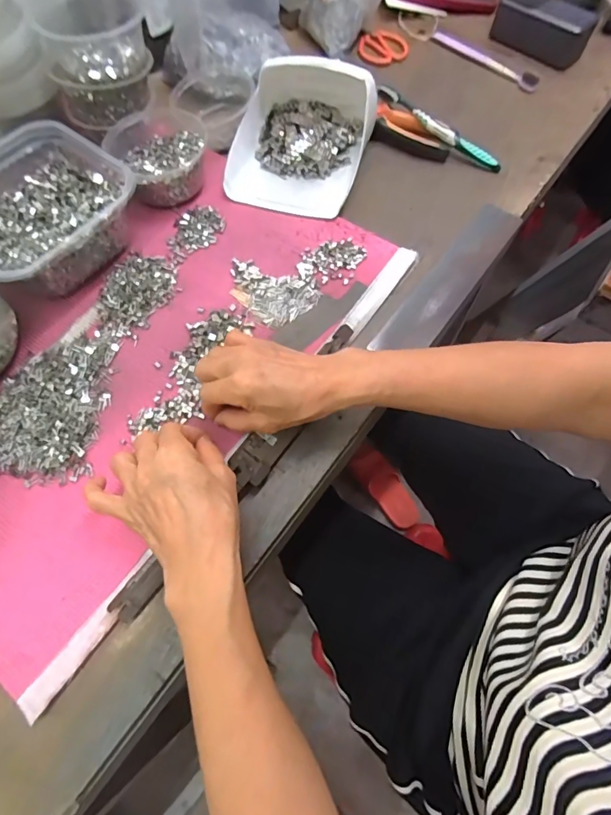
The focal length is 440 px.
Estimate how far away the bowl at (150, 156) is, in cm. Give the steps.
Edges: (102, 148), (205, 148)
Physical span ≈ 12.2 cm
Span in the image = 205 - 102 = 103 px
Depth = focal length × physical span / span in the image = 440 × 12.2 / 103 = 52.1 cm
